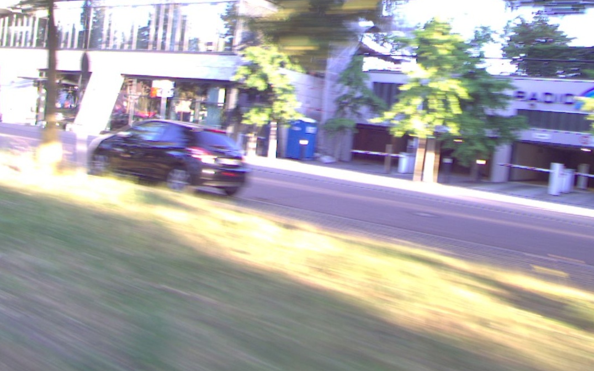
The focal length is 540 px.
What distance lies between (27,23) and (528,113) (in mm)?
28222

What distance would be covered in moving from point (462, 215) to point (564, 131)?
1670 centimetres

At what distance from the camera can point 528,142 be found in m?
27.5

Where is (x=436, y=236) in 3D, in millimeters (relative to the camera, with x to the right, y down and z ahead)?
(2588, 914, 9957)

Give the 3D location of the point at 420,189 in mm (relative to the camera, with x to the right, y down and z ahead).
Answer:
(4247, 148, 18401)

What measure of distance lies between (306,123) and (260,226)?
20788 millimetres

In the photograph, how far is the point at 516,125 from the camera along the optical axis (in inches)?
965

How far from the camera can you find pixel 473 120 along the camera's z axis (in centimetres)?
2456

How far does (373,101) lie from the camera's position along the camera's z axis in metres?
29.3

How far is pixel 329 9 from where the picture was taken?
18.3 feet

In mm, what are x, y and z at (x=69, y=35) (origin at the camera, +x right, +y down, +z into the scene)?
(-13667, -8808, 34032)

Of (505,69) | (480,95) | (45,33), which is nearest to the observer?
(45,33)

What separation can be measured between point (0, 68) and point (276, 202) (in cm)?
3305

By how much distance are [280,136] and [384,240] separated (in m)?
21.0

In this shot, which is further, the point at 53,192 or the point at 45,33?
the point at 45,33

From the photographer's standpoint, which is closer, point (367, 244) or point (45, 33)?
point (367, 244)

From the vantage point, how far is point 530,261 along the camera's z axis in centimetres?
825

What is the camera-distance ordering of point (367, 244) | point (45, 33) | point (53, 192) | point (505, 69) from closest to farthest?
1. point (367, 244)
2. point (53, 192)
3. point (45, 33)
4. point (505, 69)

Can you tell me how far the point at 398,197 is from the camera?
51.1ft

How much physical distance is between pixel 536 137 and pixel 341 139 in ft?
35.0

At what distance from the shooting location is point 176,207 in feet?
29.5

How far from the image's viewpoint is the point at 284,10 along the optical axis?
510 centimetres

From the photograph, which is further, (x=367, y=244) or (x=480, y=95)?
(x=480, y=95)
